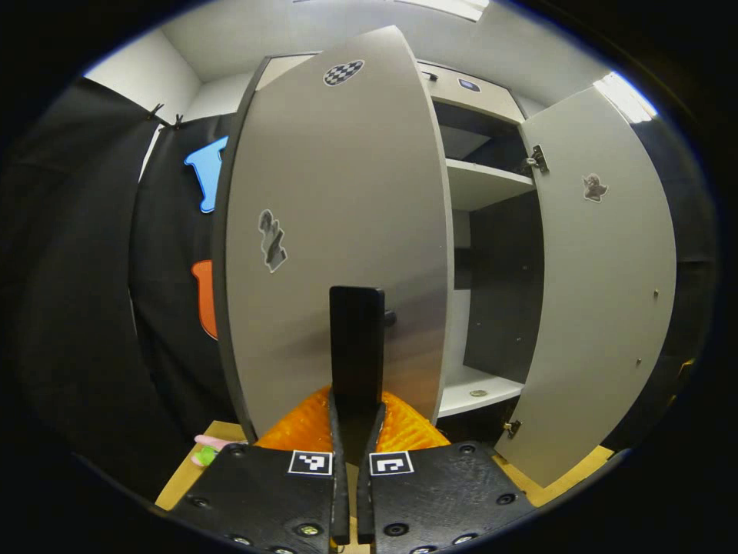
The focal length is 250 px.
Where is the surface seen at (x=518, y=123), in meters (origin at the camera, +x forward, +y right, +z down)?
(0.310, 0.286, -0.326)

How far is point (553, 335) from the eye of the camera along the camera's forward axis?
0.297 metres

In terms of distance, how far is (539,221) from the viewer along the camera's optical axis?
33.6 cm

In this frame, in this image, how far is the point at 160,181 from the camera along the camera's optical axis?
1.841 feet

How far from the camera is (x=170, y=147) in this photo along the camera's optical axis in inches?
22.36

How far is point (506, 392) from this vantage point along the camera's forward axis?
358mm

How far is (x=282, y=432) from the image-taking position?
83 millimetres

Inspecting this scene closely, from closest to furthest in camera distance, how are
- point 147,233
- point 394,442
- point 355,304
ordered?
1. point 394,442
2. point 355,304
3. point 147,233

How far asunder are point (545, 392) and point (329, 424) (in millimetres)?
390

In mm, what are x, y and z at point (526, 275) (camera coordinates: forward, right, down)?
(383, 286, -5)

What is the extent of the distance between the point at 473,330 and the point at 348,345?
0.535 metres

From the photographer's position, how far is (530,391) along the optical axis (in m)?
0.321

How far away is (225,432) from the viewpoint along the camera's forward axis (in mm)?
566

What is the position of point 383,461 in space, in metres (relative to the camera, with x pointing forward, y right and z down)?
(0.061, 0.006, 0.070)

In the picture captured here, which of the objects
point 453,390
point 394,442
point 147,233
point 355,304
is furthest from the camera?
point 147,233

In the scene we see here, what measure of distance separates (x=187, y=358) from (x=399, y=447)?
837 mm

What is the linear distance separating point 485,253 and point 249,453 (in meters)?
0.577

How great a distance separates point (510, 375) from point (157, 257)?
40.39 inches

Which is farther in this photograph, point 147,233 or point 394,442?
point 147,233

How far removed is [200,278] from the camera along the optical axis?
629 millimetres

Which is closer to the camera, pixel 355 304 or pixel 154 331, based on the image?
pixel 355 304

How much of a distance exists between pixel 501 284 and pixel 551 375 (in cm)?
24.2

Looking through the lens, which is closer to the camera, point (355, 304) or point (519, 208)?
point (355, 304)
